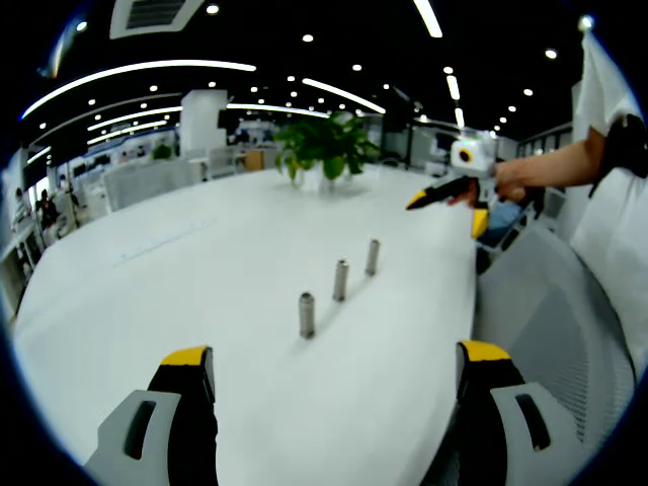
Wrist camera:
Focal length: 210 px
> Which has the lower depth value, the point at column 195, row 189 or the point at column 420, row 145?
the point at column 195, row 189
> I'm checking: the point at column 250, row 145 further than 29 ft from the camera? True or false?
false
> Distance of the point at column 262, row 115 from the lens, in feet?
16.6 ft
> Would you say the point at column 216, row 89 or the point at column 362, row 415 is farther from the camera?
the point at column 216, row 89
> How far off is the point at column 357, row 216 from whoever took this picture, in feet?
1.9 ft
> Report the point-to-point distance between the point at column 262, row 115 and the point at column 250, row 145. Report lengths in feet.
3.2 ft
